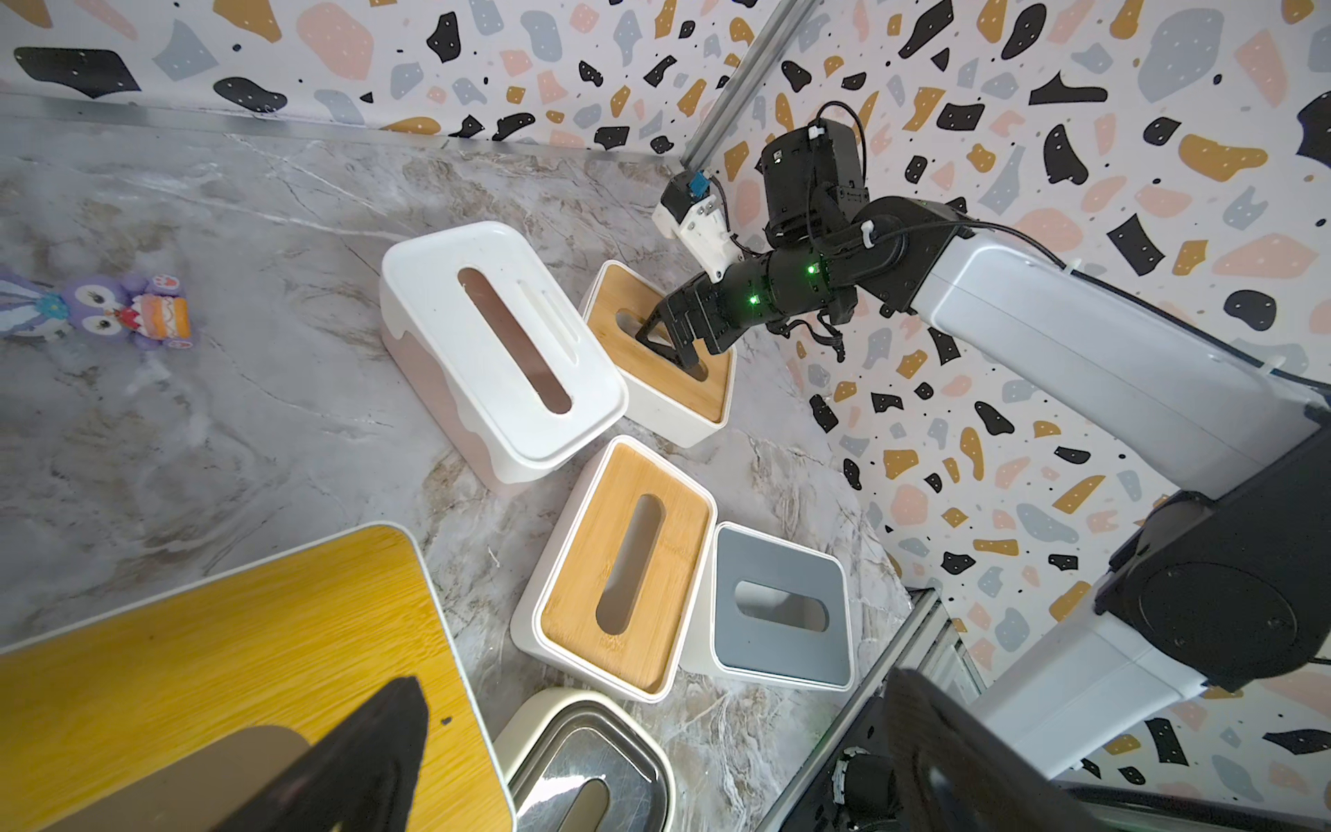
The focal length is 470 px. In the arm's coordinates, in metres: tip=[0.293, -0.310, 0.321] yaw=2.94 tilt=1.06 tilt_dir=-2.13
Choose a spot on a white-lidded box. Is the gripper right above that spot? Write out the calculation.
White-lidded box: pixel (510, 371)
Going straight down, the gripper lands at: (426, 700)
Error right in the picture ≈ 0.003 m
Error up in the picture ≈ 0.205 m
Picture right, in the arm's axes = (cos(yaw), sin(yaw)) = (cos(2.94), sin(2.94)) = (-0.980, 0.200)
Picture up, in the arm's axes = (-sin(yaw), cos(yaw)) = (-0.200, -0.980)
Move = error right × picture right + error up × picture up = 0.003 × (-0.980, 0.200) + 0.205 × (-0.200, -0.980) = (-0.044, -0.200) m
Goal = tip + move = (0.293, -0.310) + (-0.044, -0.200) = (0.249, -0.510) m
Distance to move = √((-0.044)² + (-0.200)²) = 0.205 m
Lined up (within 0.02 m)? 0.205 ≥ 0.02, so no
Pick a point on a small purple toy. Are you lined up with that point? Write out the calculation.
Small purple toy: pixel (136, 307)
Going straight down, the gripper lands at: (426, 700)
Error right in the picture ≈ -0.218 m
Error up in the picture ≈ 0.206 m
Picture right, in the arm's axes = (cos(yaw), sin(yaw)) = (cos(2.94), sin(2.94)) = (-0.980, 0.200)
Picture up, in the arm's axes = (-sin(yaw), cos(yaw)) = (-0.200, -0.980)
Move = error right × picture right + error up × picture up = -0.218 × (-0.980, 0.200) + 0.206 × (-0.200, -0.980) = (0.172, -0.245) m
Goal = tip + move = (0.293, -0.310) + (0.172, -0.245) = (0.465, -0.555) m
Distance to move = √(0.172² + (-0.245)²) = 0.299 m
Lined up (within 0.02 m)? 0.299 ≥ 0.02, so no
